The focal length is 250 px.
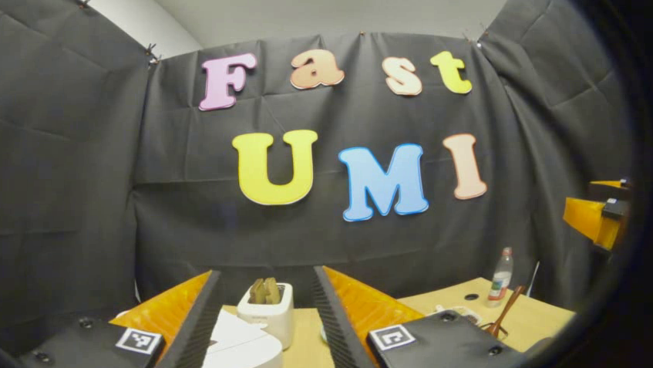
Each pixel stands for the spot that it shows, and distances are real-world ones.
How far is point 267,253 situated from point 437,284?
0.697 meters

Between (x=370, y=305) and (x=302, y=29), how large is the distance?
3001 mm

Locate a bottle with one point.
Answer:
[499,276]

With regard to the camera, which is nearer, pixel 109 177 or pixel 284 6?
pixel 109 177

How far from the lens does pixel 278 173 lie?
946 millimetres

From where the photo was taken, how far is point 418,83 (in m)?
1.009

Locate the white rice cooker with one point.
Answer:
(239, 365)

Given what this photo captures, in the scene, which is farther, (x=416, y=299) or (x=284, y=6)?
(x=284, y=6)

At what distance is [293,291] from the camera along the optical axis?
86.9 cm

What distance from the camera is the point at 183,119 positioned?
0.997m

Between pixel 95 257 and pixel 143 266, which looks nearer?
pixel 95 257

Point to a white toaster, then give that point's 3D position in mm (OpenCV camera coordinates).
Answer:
[267,311], at (-123, 369, 536)

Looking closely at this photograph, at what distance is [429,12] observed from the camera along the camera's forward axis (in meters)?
1.828

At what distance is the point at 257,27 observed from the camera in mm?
2213

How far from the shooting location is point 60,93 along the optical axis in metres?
0.443

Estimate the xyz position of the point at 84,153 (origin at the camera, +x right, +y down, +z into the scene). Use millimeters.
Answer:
(-948, -119, 617)

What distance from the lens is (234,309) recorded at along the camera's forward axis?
2.610 ft

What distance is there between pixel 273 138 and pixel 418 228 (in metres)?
0.707

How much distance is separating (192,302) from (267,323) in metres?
0.542

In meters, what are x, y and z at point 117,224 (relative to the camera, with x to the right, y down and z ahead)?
(-0.908, 0.238, 0.795)
